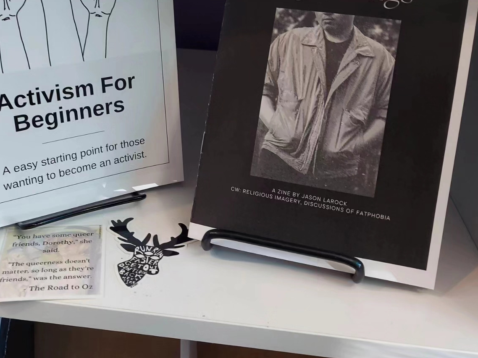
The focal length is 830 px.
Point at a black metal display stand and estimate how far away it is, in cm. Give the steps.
Location: (287, 248)
Opposite edges: (206, 233), (363, 265)
Apparent size = sqrt((363 - 206)^2 + (265 - 233)^2) = 160 px
Physical size: about 9.2 cm
Depth = focal length * physical size / apparent size = 830 * 9.2 / 160 = 47.7 cm
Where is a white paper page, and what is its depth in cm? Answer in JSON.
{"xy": [53, 23], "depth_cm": 49.3}
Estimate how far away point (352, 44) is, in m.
0.48
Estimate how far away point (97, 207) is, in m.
0.52
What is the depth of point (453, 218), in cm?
52.8
